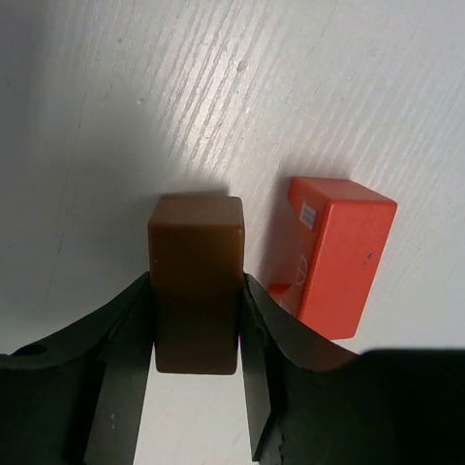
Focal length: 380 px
If you read the photo like a line of Hebrew text, does the red-orange block at x=345, y=218 come before or after the middle? -> before
If the red-orange block at x=345, y=218 were pushed directly away from the brown oblong block at x=197, y=232, would it move to the left or right in the image? -> right
